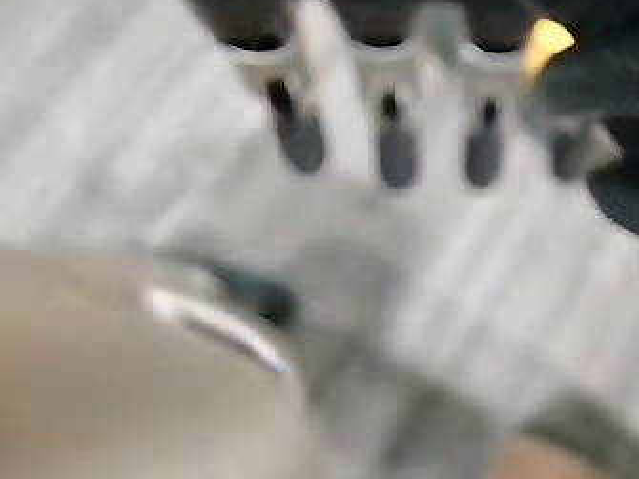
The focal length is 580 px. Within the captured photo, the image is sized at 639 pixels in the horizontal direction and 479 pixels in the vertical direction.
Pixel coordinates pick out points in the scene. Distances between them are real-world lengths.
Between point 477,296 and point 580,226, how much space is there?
0.496 feet

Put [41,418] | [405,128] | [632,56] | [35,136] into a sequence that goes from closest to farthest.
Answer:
[632,56] < [41,418] < [405,128] < [35,136]

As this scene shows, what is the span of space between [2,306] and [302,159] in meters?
0.088

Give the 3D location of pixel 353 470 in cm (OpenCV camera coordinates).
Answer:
(3.4, 22.9, 55.6)

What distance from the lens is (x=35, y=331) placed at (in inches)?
5.53

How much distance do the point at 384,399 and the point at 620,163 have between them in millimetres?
524

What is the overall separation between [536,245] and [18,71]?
52.4 centimetres

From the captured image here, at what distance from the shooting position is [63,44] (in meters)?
0.587

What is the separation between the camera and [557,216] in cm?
62.3

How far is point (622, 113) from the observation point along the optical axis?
0.213ft

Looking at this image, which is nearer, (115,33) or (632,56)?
(632,56)

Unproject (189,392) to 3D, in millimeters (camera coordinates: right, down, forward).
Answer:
(-31, 38, 147)

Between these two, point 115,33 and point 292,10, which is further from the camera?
point 115,33

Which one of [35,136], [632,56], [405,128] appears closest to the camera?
[632,56]

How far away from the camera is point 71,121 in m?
0.577

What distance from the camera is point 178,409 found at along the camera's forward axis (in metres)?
0.141

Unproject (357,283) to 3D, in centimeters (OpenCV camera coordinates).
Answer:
(4.0, 4.5, 58.4)

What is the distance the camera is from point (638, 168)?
7.3cm

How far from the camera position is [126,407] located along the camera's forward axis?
0.438 ft

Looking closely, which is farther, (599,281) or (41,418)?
(599,281)

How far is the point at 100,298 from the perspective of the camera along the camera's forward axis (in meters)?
0.158

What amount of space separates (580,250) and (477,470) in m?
0.270
